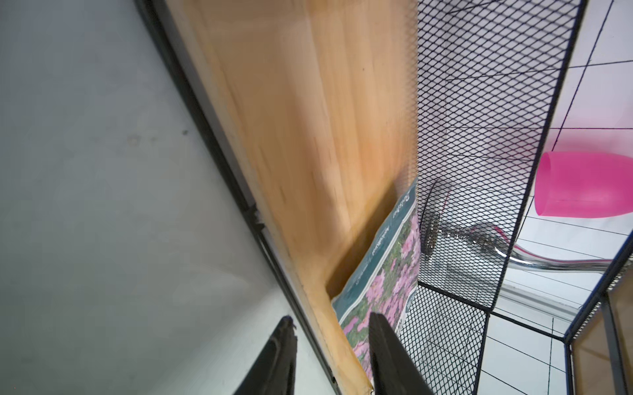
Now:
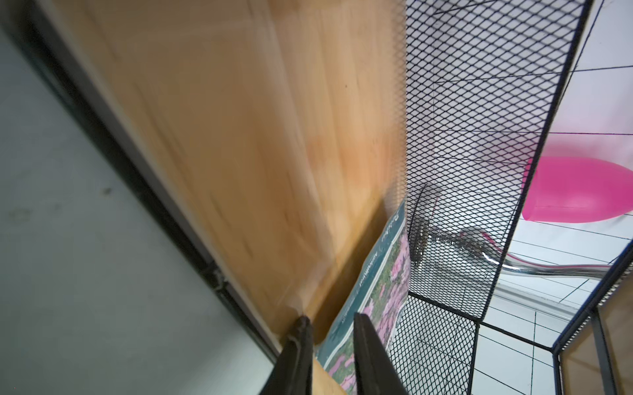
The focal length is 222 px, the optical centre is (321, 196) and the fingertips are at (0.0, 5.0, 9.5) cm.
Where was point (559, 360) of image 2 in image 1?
[571, 349]
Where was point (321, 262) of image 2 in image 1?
[337, 226]
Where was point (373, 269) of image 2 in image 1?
[385, 242]
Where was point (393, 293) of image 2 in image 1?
[404, 273]
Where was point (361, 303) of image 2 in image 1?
[373, 271]
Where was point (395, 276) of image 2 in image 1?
[405, 254]
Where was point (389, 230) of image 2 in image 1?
[400, 208]
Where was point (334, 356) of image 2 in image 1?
[348, 315]
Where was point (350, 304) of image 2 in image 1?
[364, 269]
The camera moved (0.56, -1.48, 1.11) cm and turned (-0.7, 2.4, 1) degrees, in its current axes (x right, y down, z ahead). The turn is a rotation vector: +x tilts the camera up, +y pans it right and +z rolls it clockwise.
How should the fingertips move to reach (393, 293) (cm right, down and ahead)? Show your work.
Same point in image 1: (404, 273)
Lens distortion: small
Without the rotation = (404, 273) rotated by (0.7, -2.4, -1) degrees = (395, 268)
Disparity in y = 268 − 293 = -25 px
Pixels from centre = 268 − 196 = 72 px
Depth = (focal length × move down − pixels from centre × move ahead) ÷ disparity = (222 × (-1.48) − 72 × 1.11) ÷ (-25) = (-328.56 − 79.92) ÷ (-25) = -408.48 ÷ (-25) = 16.3 cm
Right of the camera ≈ 5.3 cm
Down from the camera ≈ 6.7 cm
From the fingertips = (right, down, depth) − fingertips = (5.3, 6.7, 16.3) − (0.0, 5.0, 9.5) = (5.3, 1.7, 6.8) cm
Between the fingers? no
